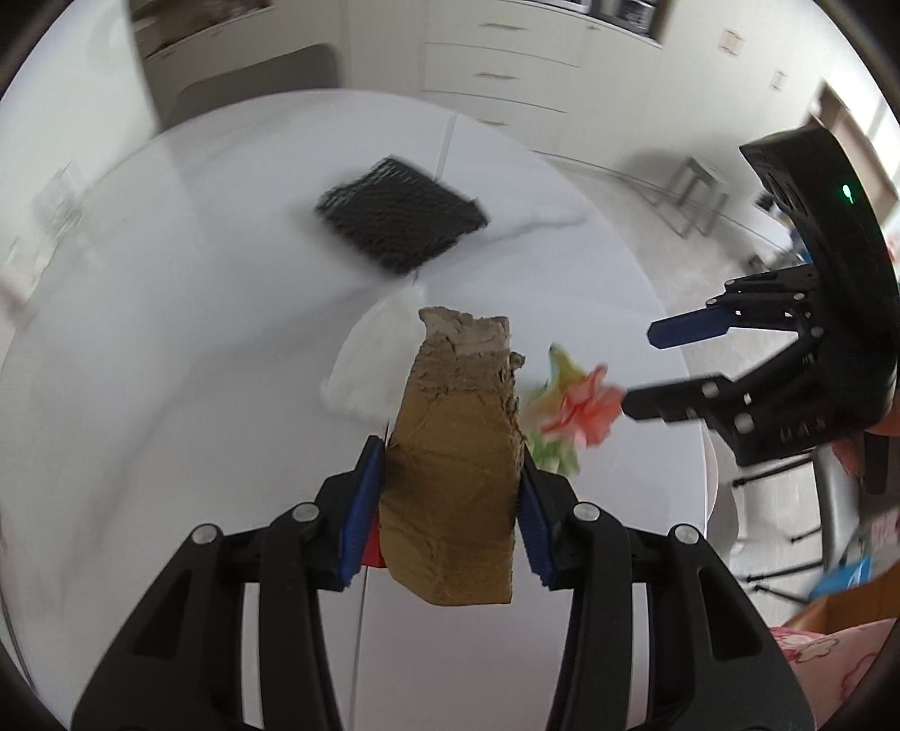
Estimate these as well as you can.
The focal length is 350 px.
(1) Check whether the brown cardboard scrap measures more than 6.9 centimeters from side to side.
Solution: No.
